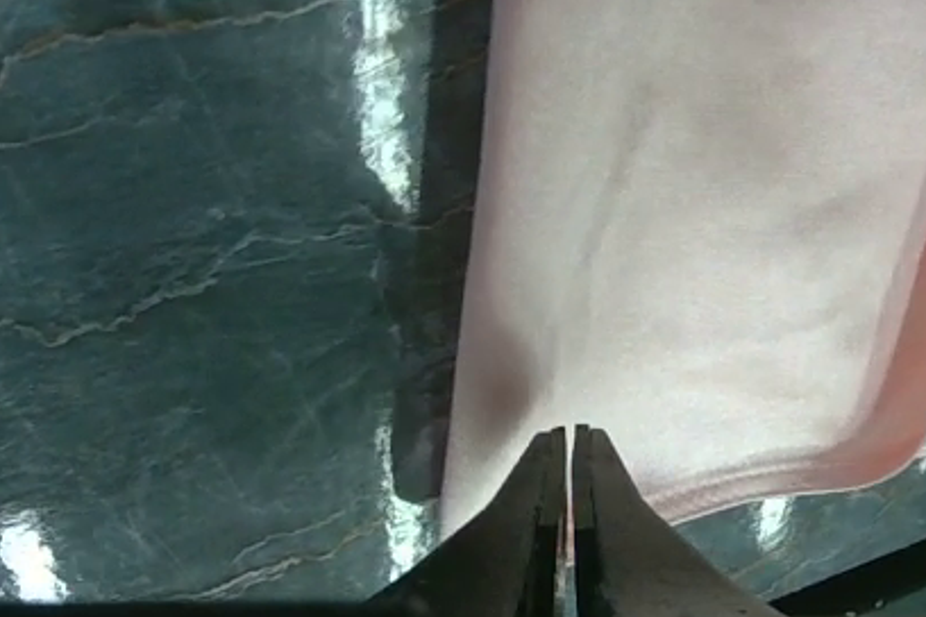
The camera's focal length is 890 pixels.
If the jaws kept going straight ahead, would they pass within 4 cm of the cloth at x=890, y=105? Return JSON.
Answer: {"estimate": false}
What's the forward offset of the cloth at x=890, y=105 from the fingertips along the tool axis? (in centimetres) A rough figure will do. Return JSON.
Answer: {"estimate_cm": 6}
